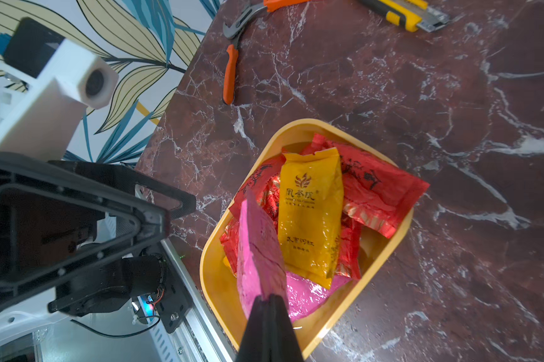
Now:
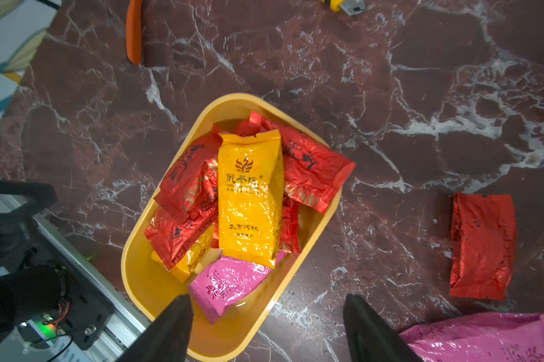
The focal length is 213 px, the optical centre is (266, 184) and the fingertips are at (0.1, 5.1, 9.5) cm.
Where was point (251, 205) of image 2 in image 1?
[308, 219]
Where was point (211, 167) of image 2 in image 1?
[275, 184]
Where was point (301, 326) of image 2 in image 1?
out of view
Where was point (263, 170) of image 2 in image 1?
[320, 186]
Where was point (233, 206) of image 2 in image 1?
[291, 219]
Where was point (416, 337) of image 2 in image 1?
out of view
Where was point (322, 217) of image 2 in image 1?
[388, 243]
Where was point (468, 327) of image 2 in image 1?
out of view
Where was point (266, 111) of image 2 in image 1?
[330, 133]
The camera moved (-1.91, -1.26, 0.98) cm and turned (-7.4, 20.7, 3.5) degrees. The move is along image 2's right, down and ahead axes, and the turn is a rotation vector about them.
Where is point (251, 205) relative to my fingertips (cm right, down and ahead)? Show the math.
Same point in image 1: (308, 219)
Lens distortion: small
Corrected for the turn = (308, 219) rotated by (7.4, -20.7, -3.5) degrees = (231, 191)
Parallax in x = 231 − 251 = -20 px
Pixels from centre = 231 − 266 = -35 px
Depth = (focal length × move right − pixels from centre × move ahead) ÷ parallax = (213 × (-1.91) − (-35) × 0.98) ÷ (-20) = (-406.83 − (-34.3)) ÷ (-20) = -372.53 ÷ (-20) = 18.6 cm
Right of the camera = (x − centre x) × depth ÷ focal length = (251 − 266) × 18.6 ÷ 213 = -1.3 cm
Down from the camera = (y − centre y) × depth ÷ focal length = (205 − 184) × 18.6 ÷ 213 = 1.8 cm
From the fingertips = (right, down, depth) − fingertips = (-1.3, 1.8, 18.6) − (0.1, 5.1, 9.5) = (-1.4, -3.3, 9.1) cm
Between the fingers? no
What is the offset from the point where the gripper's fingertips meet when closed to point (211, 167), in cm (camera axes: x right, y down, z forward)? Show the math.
Same point in image 1: (275, 184)
Lens distortion: small
Corrected for the turn = (275, 184) rotated by (7.4, -20.7, -3.5) degrees = (194, 157)
Parallax in x = 194 − 211 = -17 px
Pixels from centre = 194 − 266 = -72 px
Depth = (focal length × move right − pixels from centre × move ahead) ÷ parallax = (213 × (-1.91) − (-72) × 0.98) ÷ (-17) = (-406.83 − (-70.56)) ÷ (-17) = -336.27 ÷ (-17) = 19.8 cm
Right of the camera = (x − centre x) × depth ÷ focal length = (211 − 266) × 19.8 ÷ 213 = -5.1 cm
Down from the camera = (y − centre y) × depth ÷ focal length = (167 − 184) × 19.8 ÷ 213 = -1.6 cm
From the fingertips = (right, down, depth) − fingertips = (-5.1, -1.6, 19.8) − (0.1, 5.1, 9.5) = (-5.2, -6.7, 10.3) cm
Between the fingers? no
